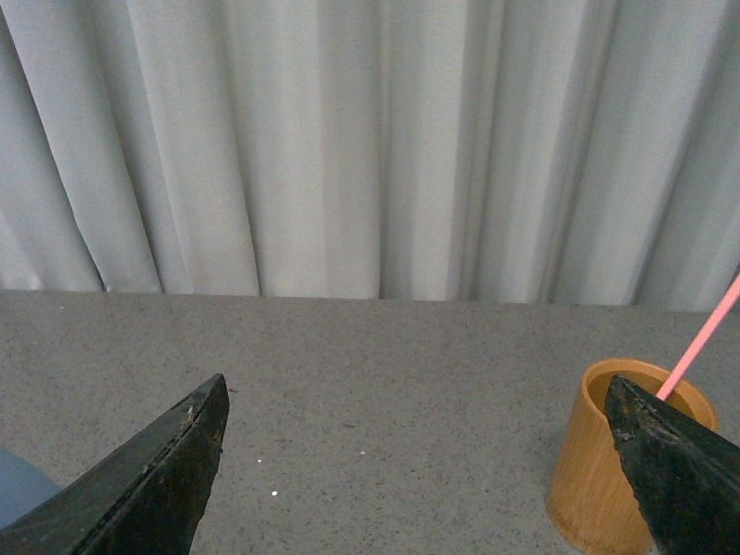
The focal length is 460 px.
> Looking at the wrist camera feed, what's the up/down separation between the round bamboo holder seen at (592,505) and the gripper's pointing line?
Down by 9.0 in.
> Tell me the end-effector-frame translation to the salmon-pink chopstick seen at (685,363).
Right by 8.2 in, down by 5.3 in, forward by 6.7 in.
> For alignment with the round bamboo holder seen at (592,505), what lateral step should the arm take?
Right by 5.8 in.
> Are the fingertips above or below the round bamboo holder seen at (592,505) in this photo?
Above.
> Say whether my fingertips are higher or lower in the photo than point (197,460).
Higher.
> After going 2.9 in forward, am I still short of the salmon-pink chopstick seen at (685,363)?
Yes.
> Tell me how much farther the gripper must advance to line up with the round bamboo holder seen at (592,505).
Around 4.9 in.
